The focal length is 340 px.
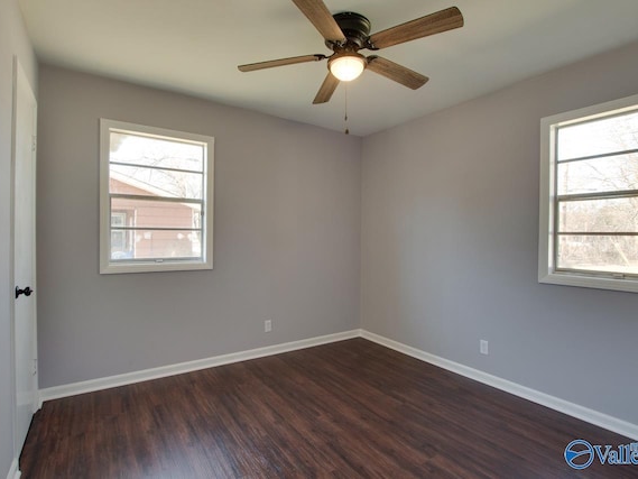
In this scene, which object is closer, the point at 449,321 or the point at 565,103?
the point at 565,103

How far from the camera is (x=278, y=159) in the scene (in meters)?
3.92

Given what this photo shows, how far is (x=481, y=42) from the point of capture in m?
2.36

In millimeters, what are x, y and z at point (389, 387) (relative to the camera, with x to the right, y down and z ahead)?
(631, 1322, 3072)

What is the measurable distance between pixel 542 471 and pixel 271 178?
10.9 ft

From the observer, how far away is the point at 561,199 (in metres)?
2.79

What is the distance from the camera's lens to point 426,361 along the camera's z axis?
3.70 metres

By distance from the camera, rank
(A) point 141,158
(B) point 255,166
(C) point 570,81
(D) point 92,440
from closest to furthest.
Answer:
1. (D) point 92,440
2. (C) point 570,81
3. (A) point 141,158
4. (B) point 255,166

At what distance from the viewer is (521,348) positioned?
297 cm

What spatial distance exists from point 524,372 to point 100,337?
143 inches

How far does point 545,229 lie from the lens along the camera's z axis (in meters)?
2.81

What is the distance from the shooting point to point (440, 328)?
3624mm

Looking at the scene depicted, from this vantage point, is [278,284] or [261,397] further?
[278,284]

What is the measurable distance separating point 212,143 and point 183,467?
275 cm

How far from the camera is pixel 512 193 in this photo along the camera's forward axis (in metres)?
3.03

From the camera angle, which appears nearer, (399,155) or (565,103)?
(565,103)

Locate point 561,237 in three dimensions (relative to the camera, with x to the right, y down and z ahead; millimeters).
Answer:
(1965, -18, 2806)

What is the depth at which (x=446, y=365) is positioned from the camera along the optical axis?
11.6 feet

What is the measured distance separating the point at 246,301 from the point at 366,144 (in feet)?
8.33

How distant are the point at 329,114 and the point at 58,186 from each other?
263cm

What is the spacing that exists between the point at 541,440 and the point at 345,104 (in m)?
3.19

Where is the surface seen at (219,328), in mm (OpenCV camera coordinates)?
(-1034, 917, 3541)

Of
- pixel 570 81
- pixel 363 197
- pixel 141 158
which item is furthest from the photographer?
pixel 363 197
